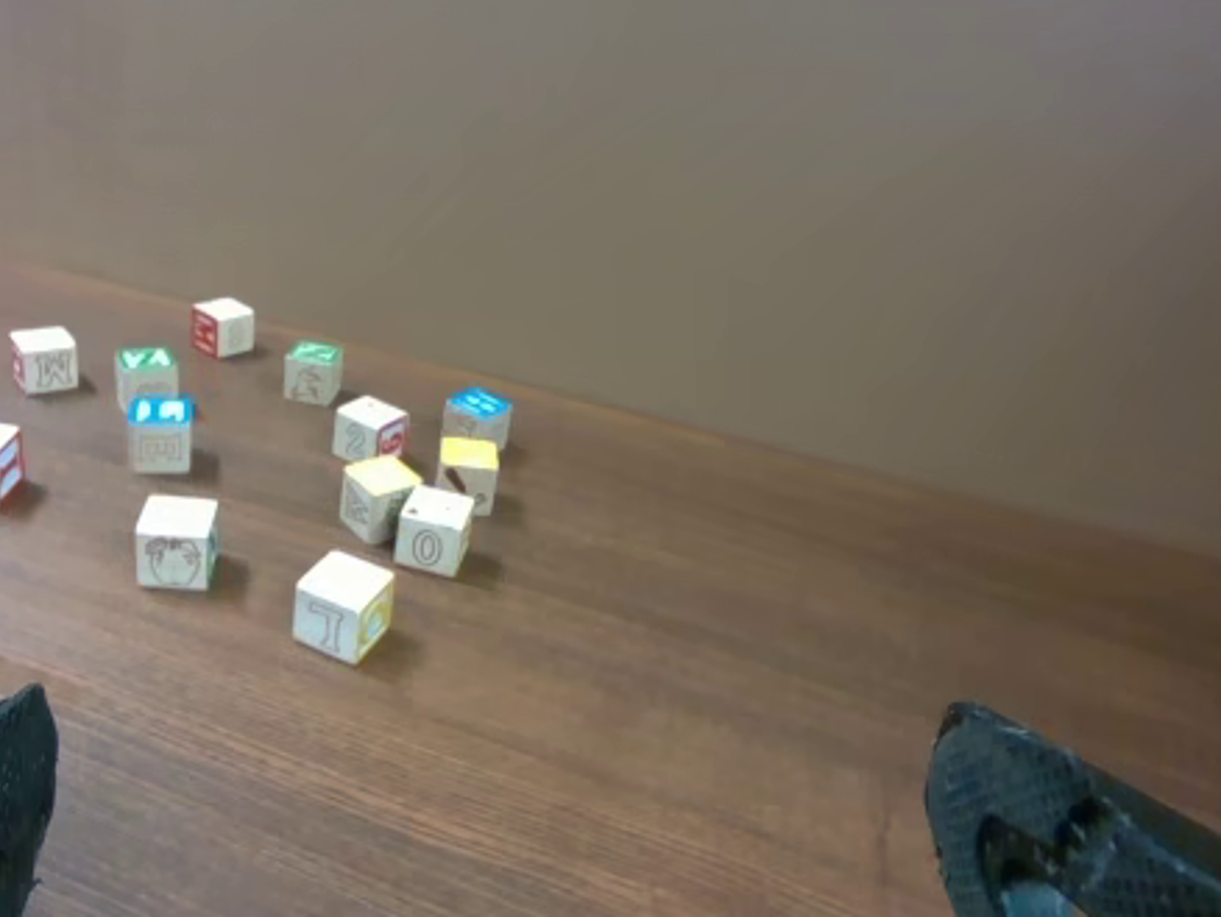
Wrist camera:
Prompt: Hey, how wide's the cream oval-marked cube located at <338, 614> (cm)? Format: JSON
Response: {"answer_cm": 4.1}

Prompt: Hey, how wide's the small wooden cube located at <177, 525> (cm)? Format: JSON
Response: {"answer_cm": 3.4}

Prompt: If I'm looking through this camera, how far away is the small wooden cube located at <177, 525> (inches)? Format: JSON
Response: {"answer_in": 15.2}

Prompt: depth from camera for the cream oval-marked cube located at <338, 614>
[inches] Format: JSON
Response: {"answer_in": 14.1}

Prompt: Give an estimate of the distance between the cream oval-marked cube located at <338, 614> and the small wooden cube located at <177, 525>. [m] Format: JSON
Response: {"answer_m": 0.085}

